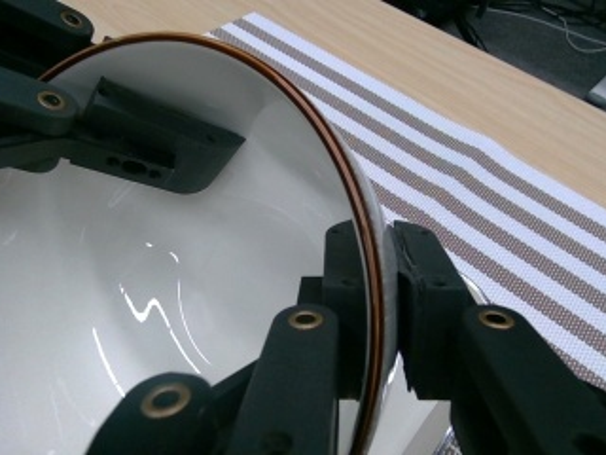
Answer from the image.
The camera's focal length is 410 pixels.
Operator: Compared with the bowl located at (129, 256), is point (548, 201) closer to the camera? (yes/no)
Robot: No
